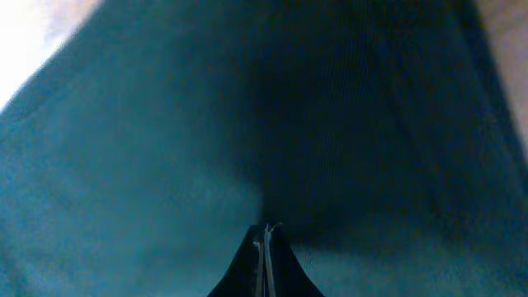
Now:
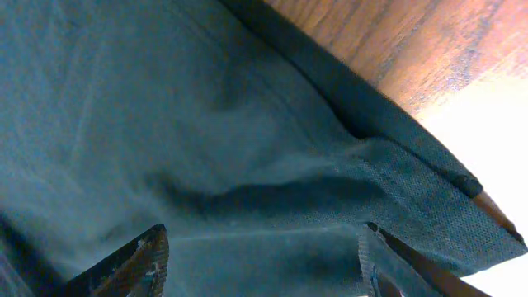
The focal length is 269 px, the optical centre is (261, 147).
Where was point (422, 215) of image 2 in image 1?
moved
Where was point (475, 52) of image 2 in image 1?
out of view
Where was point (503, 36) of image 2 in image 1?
out of view
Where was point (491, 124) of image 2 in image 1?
out of view
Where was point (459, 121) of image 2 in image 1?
out of view
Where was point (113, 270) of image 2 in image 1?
on the gripper
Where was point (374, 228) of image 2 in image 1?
on the gripper
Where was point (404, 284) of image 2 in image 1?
on the gripper
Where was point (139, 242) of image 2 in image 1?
on the gripper
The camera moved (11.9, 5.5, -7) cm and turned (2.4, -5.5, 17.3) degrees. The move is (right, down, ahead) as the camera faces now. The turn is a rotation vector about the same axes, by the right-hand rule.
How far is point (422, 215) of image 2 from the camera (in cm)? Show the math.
Match in image 1: it moved, so can't triangulate
Estimated depth ~ 11.6 cm
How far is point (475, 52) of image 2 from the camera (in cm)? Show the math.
Match in image 1: out of view, so can't triangulate
Estimated depth ~ 9.3 cm
